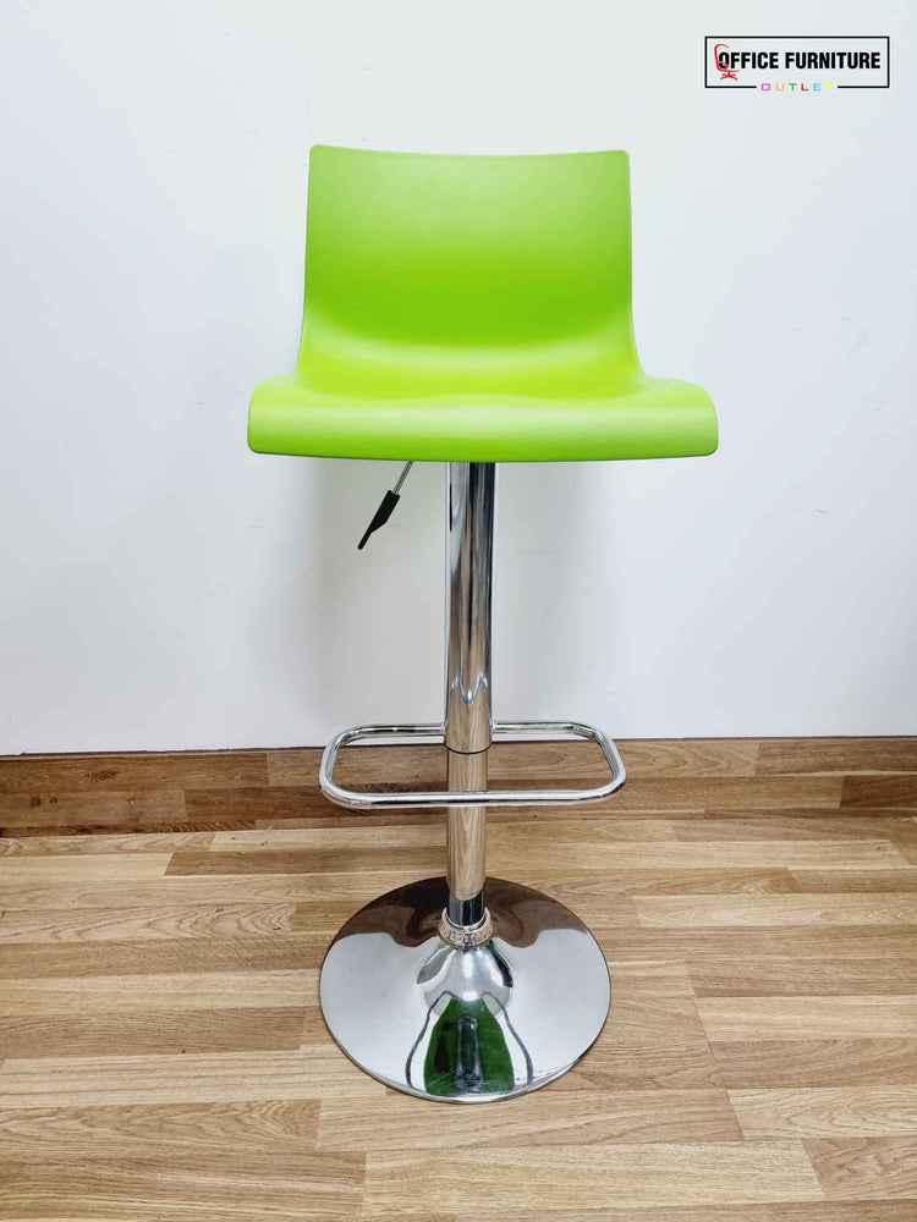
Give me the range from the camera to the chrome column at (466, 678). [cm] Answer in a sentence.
I'd say 106.5 cm.
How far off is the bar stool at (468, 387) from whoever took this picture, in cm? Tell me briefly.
102.5 cm or so.
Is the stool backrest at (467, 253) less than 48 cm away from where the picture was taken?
no
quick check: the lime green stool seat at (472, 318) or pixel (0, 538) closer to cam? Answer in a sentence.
That would be the lime green stool seat at (472, 318).
